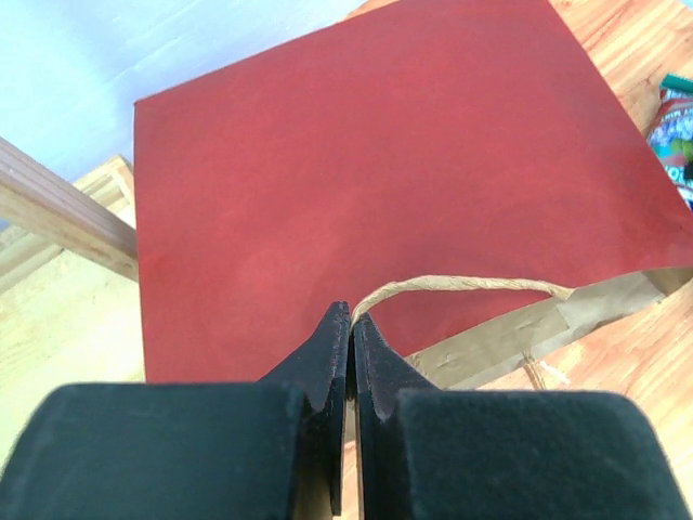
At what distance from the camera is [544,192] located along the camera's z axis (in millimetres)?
238

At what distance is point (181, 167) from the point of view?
290 millimetres

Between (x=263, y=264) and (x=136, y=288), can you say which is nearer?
(x=263, y=264)

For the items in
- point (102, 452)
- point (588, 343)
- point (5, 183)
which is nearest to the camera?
point (102, 452)

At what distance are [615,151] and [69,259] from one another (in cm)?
45.5

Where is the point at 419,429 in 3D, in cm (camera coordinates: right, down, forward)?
(0.5, 1.3, 3.3)

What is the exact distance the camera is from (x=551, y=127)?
259 mm

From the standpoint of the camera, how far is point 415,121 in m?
0.28

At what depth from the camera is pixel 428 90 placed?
0.29 meters

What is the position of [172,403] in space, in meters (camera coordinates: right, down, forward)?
(-0.014, 0.011, 0.034)

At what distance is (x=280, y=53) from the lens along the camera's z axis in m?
0.33

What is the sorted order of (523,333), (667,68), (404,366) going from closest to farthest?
(404,366) → (523,333) → (667,68)

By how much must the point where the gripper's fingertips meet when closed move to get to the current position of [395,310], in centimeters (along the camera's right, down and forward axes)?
(2.2, 0.4, 5.9)

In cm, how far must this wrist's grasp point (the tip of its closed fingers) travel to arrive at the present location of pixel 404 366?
5.8

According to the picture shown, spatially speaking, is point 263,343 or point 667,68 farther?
point 667,68

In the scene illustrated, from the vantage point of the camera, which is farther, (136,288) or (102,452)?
(136,288)

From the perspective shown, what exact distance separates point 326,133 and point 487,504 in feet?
0.91

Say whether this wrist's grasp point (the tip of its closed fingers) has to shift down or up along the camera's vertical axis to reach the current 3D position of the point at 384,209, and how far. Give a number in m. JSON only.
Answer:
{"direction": "up", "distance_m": 0.051}

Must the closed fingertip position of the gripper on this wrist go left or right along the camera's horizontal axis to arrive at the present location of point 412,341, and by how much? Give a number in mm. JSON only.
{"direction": "right", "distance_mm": 29}

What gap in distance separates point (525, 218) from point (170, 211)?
21.7 cm

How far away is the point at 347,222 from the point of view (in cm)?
25.2

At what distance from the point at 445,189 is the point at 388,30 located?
15.3 centimetres

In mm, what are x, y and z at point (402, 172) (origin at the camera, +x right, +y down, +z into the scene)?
(30, -56, 261)

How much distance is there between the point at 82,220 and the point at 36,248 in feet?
0.69

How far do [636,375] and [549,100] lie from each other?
0.23m

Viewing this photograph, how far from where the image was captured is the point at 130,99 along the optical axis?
1.245ft

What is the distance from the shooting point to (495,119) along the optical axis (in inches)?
10.53
